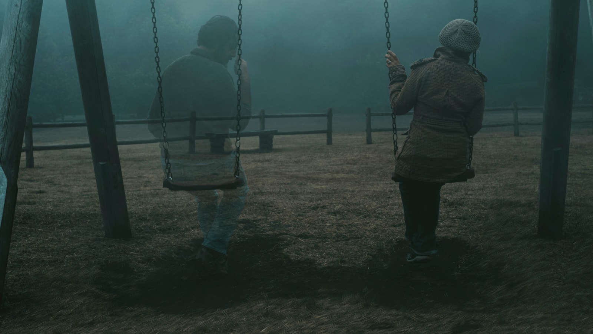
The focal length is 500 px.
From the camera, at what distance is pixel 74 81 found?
30.8 metres

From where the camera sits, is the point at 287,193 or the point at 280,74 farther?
the point at 280,74

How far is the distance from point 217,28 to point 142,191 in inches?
153

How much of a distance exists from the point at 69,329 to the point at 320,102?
3730cm

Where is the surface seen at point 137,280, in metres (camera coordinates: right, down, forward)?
(-1.00, 0.71, 3.15)

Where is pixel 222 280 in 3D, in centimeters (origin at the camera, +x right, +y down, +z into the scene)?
(-45, 69, 306)

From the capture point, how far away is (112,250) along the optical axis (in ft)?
12.0

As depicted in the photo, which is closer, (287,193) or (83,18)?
(83,18)

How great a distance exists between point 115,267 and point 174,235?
2.69 ft

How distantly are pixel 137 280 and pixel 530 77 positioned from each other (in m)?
37.8

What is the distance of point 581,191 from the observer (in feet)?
16.8

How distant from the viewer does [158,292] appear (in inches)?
115

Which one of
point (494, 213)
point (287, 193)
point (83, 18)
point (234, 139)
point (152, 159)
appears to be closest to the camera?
point (83, 18)

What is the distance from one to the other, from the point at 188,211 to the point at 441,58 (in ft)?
10.4

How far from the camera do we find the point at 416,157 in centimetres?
286

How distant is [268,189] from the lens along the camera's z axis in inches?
247

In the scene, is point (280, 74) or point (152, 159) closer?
point (152, 159)

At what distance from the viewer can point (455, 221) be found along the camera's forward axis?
171 inches

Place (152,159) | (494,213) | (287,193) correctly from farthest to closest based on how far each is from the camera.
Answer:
1. (152,159)
2. (287,193)
3. (494,213)

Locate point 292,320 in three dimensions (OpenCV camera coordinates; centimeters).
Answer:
(-2, 74, 243)

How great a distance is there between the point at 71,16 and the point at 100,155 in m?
1.02

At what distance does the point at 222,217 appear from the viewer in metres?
3.02

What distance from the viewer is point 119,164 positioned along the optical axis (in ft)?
12.7
